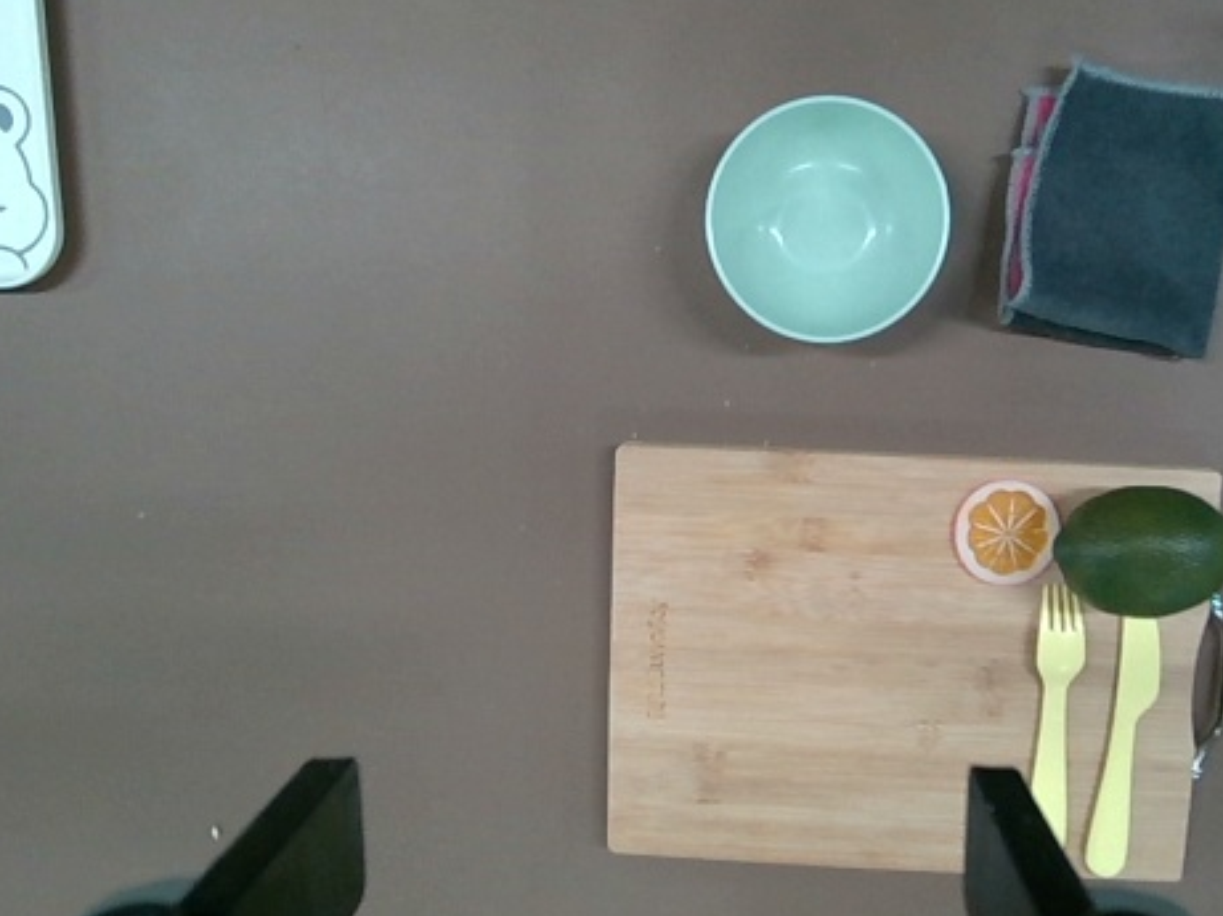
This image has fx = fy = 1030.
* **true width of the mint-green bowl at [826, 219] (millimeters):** 125
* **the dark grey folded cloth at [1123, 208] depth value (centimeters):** 53
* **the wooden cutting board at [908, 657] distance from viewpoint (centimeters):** 57
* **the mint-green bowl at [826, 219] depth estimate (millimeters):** 548
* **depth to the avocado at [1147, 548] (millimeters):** 498
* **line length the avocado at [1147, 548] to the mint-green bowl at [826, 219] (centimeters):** 23
